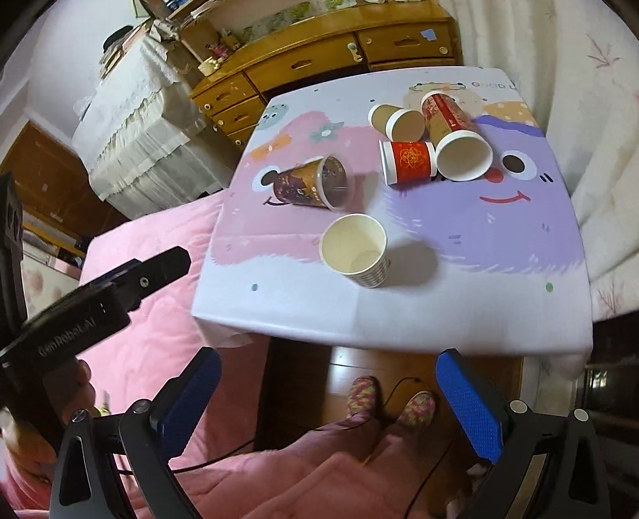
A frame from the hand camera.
Q: closest to cam between the point at (246, 407) and the point at (537, 351)?
A: Closer: the point at (537, 351)
Q: Which sits closer to the camera, the point at (217, 83) or the point at (150, 342), in this frame?
A: The point at (150, 342) is closer to the camera.
Q: Give me the depth of the point at (502, 238). In millimetres, please.
A: It's 387 millimetres away.
Q: Work out how far the point at (537, 351) is from the point at (246, 407). In millimetres, please.
A: I'd say 1108 millimetres.
Q: What's the depth to the point at (206, 443), in millimetres?
A: I'd say 716 millimetres.
Q: Work out how far the point at (473, 418) is from the camera's viewpoint. In millimetres, please.
A: About 69 millimetres.
Q: what is distance between the point at (150, 342) and the point at (217, 83)
In millimetres, please.
A: It comes to 1526 millimetres.
